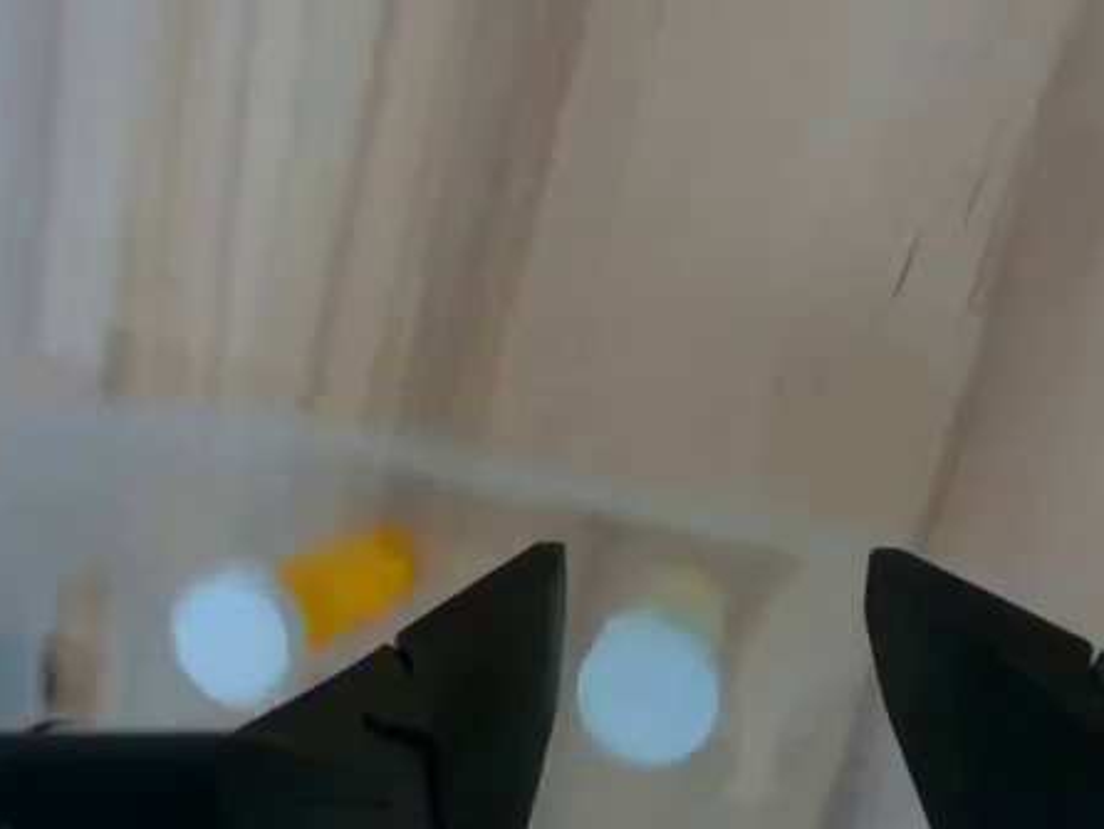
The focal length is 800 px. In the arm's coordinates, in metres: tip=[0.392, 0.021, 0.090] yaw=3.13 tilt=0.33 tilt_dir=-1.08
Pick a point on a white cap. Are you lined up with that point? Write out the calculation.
White cap: pixel (647, 671)
Where the gripper would land: (760, 507)
Offset right in the picture ≈ -0.017 m
Offset up in the picture ≈ -0.022 m
Picture right, in the arm's axes = (cos(yaw), sin(yaw)) = (cos(3.13), sin(3.13)) = (-1.000, 0.012)
Picture up, in the arm's axes = (-sin(yaw), cos(yaw)) = (-0.012, -1.000)
Move = offset right × picture right + offset up × picture up = -0.017 × (-1.000, 0.012) + (-0.022) × (-0.012, -1.000) = (0.017, 0.022) m
New position = tip + move = (0.392, 0.021) + (0.017, 0.022) = (0.409, 0.043) m
Length of the move = √(0.017² + 0.022²) = 0.028 m
Lined up (within 0.02 m)? 0.028 ≥ 0.02, so no
